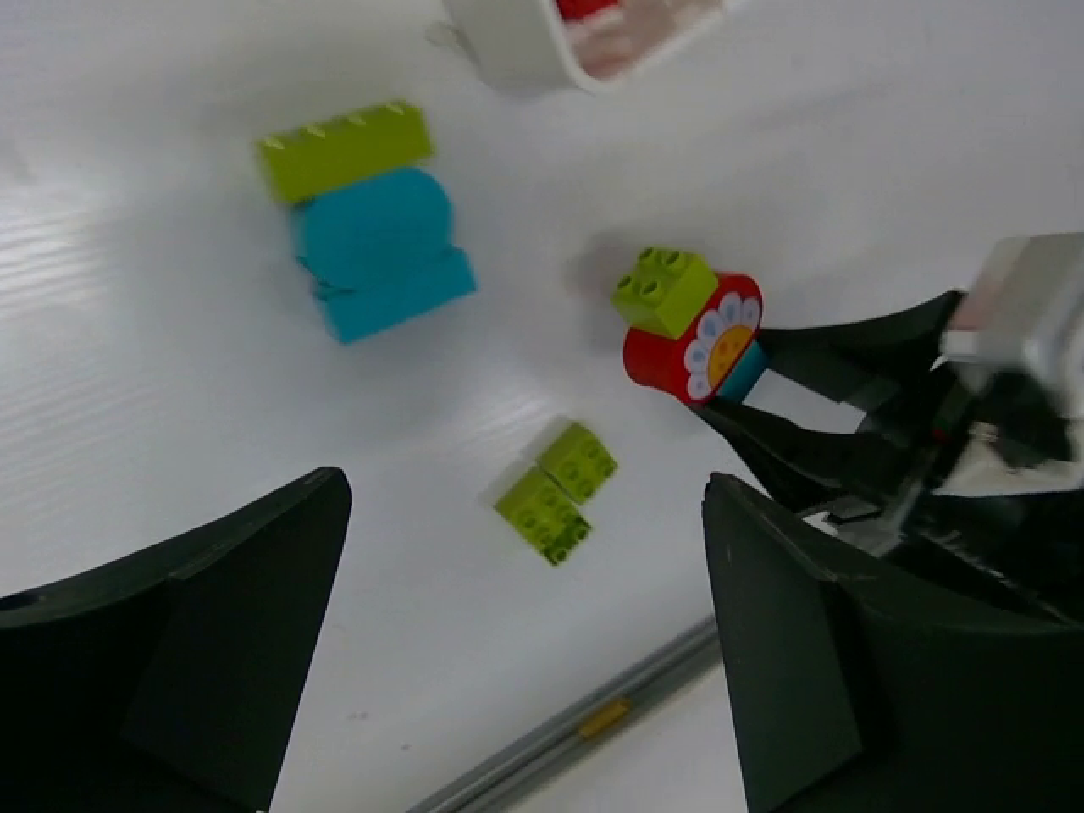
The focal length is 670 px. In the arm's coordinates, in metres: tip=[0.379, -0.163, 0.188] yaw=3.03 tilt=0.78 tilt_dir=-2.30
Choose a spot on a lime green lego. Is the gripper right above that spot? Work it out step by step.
Lime green lego: at (332, 153)
Going straight down, the gripper lands at: (335, 355)
Offset right in the picture ≈ -0.003 m
Offset up in the picture ≈ 0.082 m
Picture right, in the arm's axes = (cos(yaw), sin(yaw)) = (cos(3.03), sin(3.03)) = (-0.994, 0.111)
Picture up, in the arm's axes = (-sin(yaw), cos(yaw)) = (-0.111, -0.994)
Move = offset right * picture right + offset up * picture up = -0.003 * (-0.994, 0.111) + 0.082 * (-0.111, -0.994) = (-0.006, -0.082) m
New position = tip + move = (0.379, -0.163) + (-0.006, -0.082) = (0.373, -0.245) m
Distance to move = sqrt((-0.006)^2 + (-0.082)^2) = 0.082 m
Lined up (within 0.02 m)? 0.082 >= 0.02, so no
